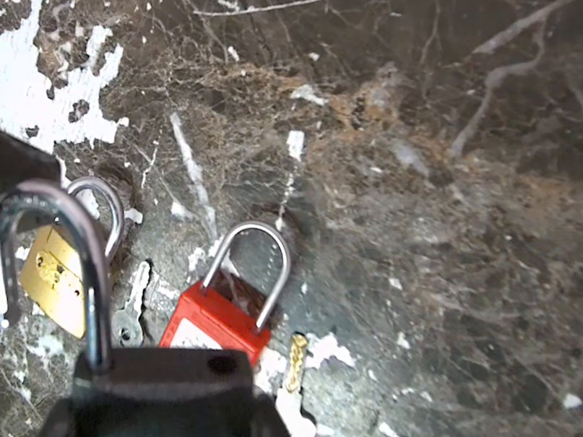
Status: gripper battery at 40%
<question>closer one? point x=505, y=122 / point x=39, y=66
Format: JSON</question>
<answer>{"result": "point x=505, y=122"}</answer>
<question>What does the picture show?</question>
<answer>Several padlocks and keys are on or above a dark, veined stone-like surface.</answer>
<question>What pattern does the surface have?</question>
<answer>Marble-like veins and pale patches</answer>
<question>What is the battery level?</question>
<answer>40%</answer>
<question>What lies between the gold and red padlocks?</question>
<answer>A silver-grey key</answer>
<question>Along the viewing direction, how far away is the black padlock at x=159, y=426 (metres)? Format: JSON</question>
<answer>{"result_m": 0.081}</answer>
